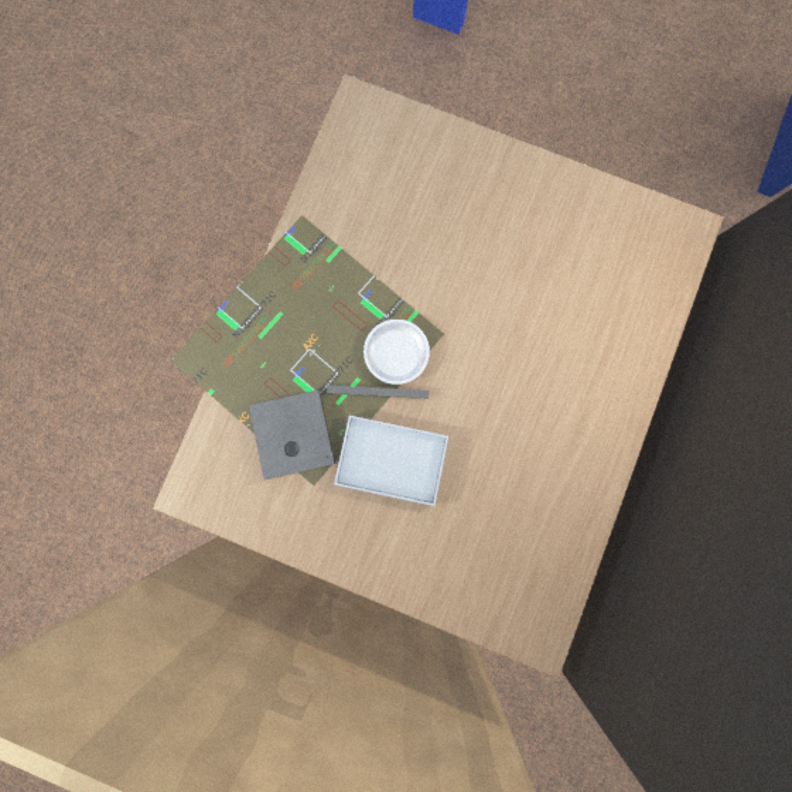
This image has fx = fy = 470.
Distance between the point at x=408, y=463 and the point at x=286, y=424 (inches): 8.8
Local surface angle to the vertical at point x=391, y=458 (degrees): 90
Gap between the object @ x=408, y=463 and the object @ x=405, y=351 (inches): 2.8
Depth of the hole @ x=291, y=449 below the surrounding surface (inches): 0.5
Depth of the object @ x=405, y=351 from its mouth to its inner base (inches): 0.6
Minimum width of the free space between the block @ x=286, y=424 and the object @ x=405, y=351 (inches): 3.8
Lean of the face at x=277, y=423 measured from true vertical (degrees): 90
